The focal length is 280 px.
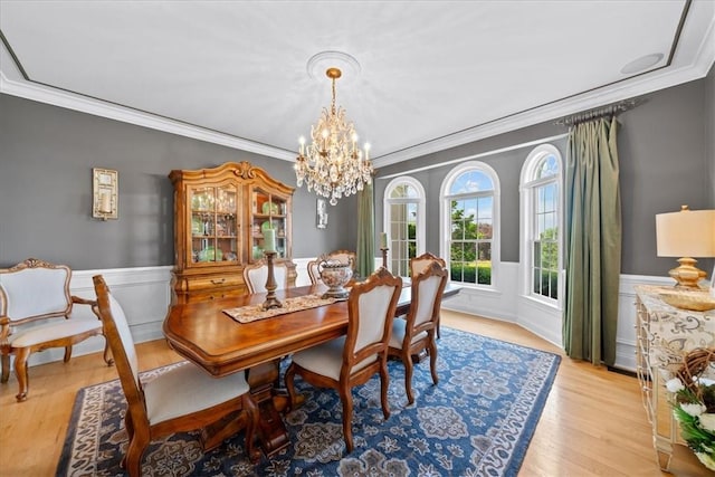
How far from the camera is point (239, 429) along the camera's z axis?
1681 mm

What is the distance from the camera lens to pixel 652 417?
5.45 feet

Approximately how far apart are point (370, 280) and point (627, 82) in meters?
3.04

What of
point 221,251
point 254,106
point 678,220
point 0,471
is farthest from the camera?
point 221,251

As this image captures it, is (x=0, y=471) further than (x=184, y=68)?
No

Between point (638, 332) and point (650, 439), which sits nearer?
point (650, 439)

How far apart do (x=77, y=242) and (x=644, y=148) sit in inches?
219

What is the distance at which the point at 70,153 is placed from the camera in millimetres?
2859

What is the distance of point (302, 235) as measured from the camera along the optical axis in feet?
15.8

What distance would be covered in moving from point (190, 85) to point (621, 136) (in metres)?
4.07

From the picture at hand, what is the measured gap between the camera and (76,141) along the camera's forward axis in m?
2.88

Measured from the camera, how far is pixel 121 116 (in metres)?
3.10

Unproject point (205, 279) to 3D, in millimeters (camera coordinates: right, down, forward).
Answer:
(-1788, 485, 3295)

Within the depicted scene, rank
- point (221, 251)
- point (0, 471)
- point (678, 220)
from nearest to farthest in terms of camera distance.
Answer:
point (0, 471) → point (678, 220) → point (221, 251)

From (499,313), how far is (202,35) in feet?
14.5

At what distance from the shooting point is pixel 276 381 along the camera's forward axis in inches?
82.3

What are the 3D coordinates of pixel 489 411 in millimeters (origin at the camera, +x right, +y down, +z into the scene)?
(916, 1198, 1944)

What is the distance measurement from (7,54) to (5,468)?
111 inches

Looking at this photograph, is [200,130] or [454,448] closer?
[454,448]

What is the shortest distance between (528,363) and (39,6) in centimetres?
447

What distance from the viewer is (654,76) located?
2.44m

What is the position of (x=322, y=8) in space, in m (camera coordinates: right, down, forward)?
(-0.22, -1.41, 1.72)

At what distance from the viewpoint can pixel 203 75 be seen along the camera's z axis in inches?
96.0
